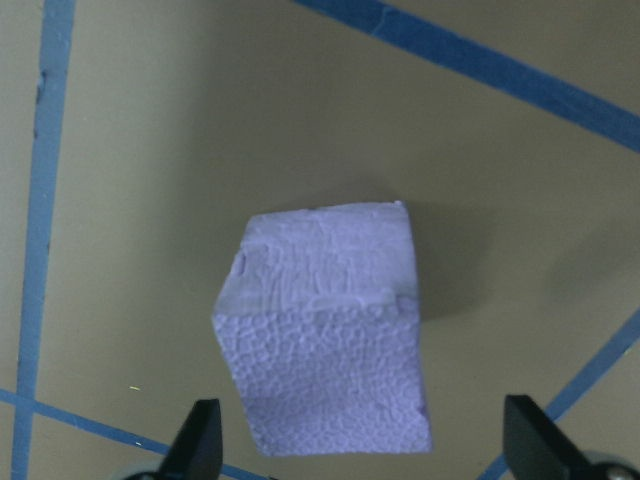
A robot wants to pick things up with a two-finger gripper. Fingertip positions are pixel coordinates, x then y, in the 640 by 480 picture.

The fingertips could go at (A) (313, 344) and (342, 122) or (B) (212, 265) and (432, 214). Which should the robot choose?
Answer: B

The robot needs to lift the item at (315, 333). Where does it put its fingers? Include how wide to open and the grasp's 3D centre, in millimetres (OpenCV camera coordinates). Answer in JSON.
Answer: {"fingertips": [[210, 307], [465, 338]], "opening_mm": 87, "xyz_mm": [4, 29, 157]}

